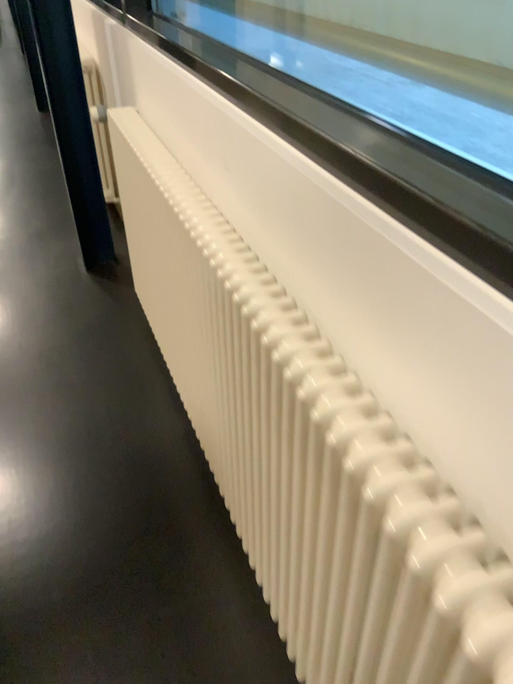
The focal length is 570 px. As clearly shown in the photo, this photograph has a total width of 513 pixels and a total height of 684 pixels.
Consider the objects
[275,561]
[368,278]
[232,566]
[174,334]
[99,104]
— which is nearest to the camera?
[368,278]

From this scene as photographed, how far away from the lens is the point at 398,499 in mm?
639

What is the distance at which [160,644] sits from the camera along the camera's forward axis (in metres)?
1.34

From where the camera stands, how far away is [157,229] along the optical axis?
1617mm

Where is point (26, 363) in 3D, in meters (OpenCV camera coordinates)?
(-0.89, 0.11, 2.23)

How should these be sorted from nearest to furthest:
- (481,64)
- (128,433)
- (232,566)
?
(232,566) < (128,433) < (481,64)

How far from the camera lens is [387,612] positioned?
2.18 feet

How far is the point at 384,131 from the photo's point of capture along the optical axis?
875mm

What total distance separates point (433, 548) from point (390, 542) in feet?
0.22

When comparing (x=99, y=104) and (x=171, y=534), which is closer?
(x=171, y=534)

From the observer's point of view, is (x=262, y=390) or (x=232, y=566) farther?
(x=232, y=566)

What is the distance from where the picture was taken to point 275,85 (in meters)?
1.16

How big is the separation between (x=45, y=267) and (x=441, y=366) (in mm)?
2610

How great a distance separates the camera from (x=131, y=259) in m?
2.21

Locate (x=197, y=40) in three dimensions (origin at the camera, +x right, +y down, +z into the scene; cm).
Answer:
(-16, -80, 155)

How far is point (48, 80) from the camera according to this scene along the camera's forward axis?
7.62 feet

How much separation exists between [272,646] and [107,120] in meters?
1.76

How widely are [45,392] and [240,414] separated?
3.92 feet

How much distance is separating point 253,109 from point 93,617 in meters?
1.22

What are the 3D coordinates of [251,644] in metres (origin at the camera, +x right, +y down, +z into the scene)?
(-0.01, 0.72, 1.34)

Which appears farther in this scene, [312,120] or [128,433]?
[128,433]

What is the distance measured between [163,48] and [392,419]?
49.8 inches

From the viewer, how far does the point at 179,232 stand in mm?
1263
